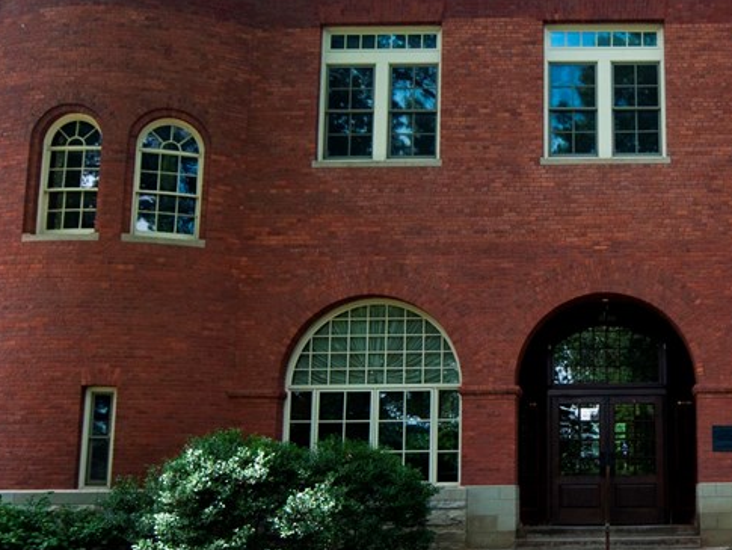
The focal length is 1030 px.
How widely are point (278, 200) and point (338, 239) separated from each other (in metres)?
1.11

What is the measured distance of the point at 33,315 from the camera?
1591 cm

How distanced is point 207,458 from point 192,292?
3.68m

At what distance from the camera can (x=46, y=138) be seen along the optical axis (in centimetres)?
1684

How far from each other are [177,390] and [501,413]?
15.2ft

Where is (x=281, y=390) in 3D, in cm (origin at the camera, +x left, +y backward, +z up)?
(110, -1573, -172)

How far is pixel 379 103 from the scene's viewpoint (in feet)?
54.4

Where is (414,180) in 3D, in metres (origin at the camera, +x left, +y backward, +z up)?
(-0.85, -16.01, 1.42)

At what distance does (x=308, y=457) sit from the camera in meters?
12.7

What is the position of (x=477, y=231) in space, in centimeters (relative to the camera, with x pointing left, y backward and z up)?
(-176, -1551, 64)

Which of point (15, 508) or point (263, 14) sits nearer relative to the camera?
point (15, 508)

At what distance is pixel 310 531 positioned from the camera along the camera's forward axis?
39.0ft

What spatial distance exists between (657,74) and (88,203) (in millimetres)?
8691

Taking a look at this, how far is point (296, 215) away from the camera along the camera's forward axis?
16.3 m

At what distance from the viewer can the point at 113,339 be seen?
15.7 m

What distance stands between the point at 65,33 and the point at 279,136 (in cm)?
334

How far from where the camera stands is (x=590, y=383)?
16.0 meters

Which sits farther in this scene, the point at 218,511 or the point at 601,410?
the point at 601,410

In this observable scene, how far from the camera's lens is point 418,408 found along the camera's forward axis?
50.5 feet

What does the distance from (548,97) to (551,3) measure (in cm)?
151
